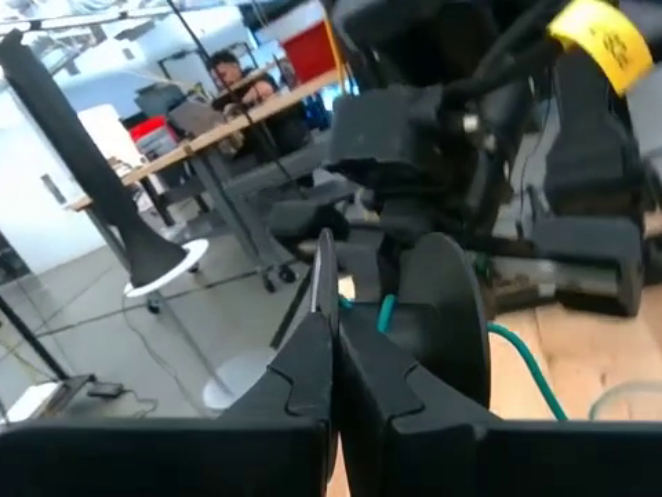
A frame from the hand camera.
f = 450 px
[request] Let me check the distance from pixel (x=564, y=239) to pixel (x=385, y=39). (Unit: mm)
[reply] They're about 123 mm apart.
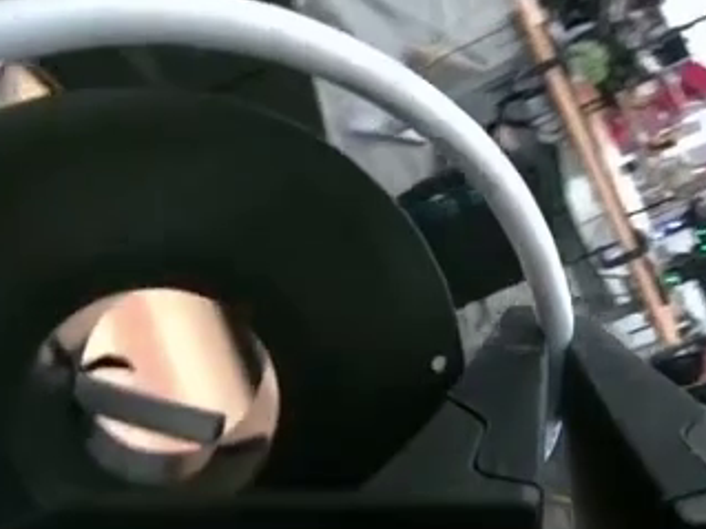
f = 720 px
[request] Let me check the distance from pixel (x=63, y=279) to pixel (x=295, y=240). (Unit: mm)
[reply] They're about 26 mm apart.
